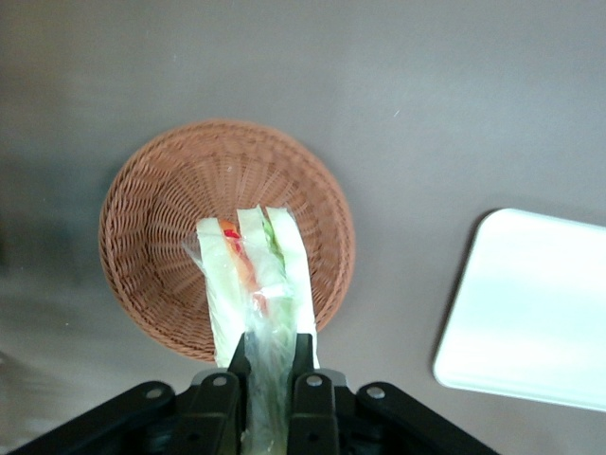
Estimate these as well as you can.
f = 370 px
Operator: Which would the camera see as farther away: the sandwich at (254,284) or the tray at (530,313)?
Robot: tray
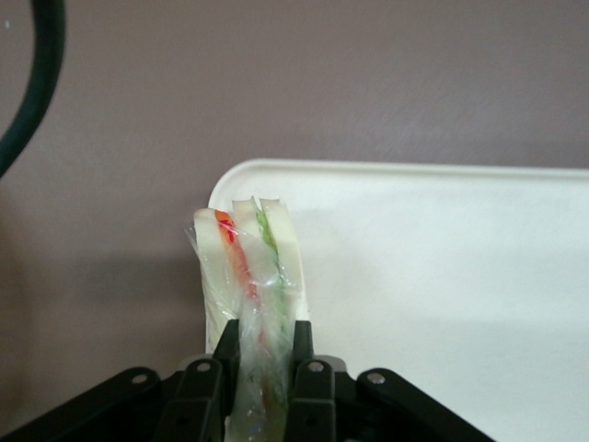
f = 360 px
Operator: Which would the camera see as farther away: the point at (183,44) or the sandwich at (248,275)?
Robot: point at (183,44)
